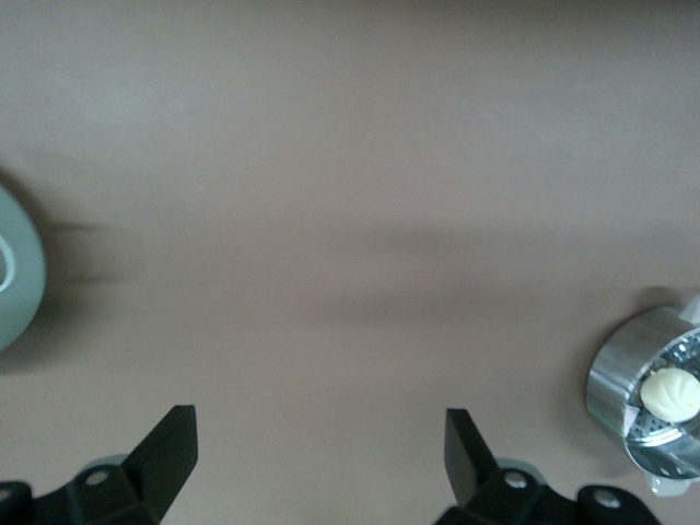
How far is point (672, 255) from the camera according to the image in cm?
59.3

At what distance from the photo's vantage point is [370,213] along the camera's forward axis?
0.531m

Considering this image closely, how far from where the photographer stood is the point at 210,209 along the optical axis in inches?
20.03

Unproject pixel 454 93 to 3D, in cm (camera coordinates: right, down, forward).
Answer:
(12.2, -20.5, 50.7)

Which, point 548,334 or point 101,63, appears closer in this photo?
point 101,63

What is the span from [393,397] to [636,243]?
0.401 metres

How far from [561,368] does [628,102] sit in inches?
14.63

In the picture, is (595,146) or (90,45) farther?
(595,146)

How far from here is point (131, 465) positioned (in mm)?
113

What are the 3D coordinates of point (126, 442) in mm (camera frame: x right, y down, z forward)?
(-308, 243, 571)

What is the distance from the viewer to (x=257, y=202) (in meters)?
0.513

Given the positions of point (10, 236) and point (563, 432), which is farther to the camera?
point (563, 432)

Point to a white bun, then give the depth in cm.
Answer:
[669,396], 60.1 cm

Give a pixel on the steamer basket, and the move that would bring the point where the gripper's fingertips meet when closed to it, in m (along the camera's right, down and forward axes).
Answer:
[628,394], offset (0.369, 0.109, 0.381)

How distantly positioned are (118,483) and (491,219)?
0.518 m

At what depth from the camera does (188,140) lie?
0.487 metres

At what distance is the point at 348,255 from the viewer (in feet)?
1.775

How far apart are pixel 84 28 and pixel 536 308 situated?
0.644m

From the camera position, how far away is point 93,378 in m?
0.545
